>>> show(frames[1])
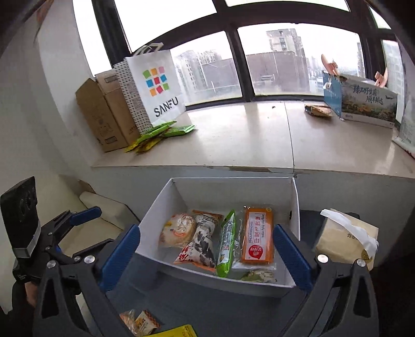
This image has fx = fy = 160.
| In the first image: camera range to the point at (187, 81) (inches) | 31.5 |
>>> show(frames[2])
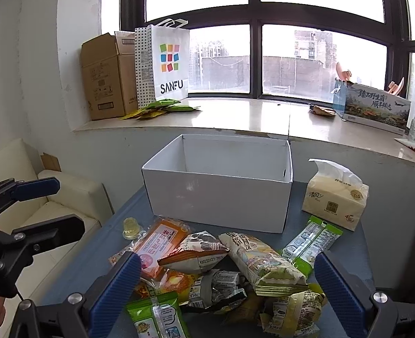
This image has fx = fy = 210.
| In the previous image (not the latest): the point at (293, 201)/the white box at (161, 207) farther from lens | white box at (161, 207) |
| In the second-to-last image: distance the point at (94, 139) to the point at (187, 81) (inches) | 24.6 |
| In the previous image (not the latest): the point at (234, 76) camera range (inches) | 27.0 |
